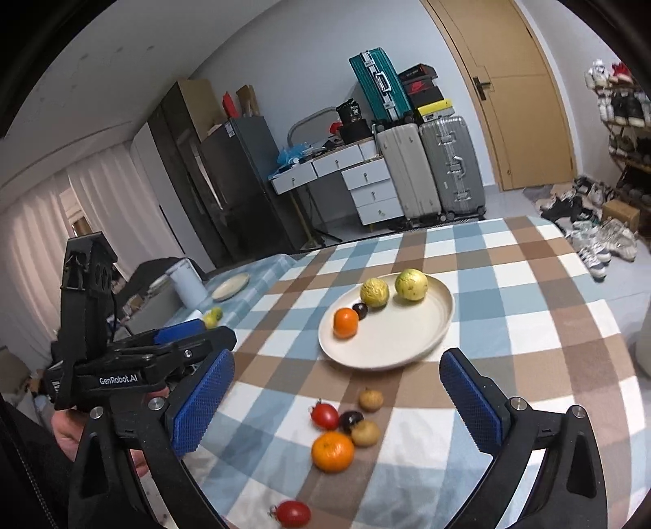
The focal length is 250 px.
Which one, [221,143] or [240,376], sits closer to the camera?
[240,376]

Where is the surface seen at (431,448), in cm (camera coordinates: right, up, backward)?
(8.7, -15.3, -18.1)

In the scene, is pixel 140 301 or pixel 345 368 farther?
pixel 140 301

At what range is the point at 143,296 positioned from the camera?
1.175 m

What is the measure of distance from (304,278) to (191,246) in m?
3.011

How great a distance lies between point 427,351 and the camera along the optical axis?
26.1 centimetres

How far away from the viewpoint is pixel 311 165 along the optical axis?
1.795 meters

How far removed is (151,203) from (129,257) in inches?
31.49

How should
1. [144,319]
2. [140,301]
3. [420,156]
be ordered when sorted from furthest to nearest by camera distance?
[420,156] > [140,301] > [144,319]

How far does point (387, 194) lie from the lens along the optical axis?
1766 millimetres

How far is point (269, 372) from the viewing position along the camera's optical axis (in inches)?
14.32

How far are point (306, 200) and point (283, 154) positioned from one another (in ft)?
1.743

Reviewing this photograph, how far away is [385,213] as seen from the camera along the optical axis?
1864 mm

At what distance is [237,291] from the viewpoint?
992 millimetres

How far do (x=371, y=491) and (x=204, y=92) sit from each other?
331.9 centimetres

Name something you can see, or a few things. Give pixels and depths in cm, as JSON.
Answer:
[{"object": "small dark fruit", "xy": [360, 310], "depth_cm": 38.0}, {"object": "cream plate", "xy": [411, 338], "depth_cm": 31.2}, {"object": "tomato", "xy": [324, 416], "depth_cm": 23.5}]

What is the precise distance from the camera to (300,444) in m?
0.235

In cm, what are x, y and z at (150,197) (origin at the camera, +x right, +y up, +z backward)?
(-257.9, 117.2, -259.4)
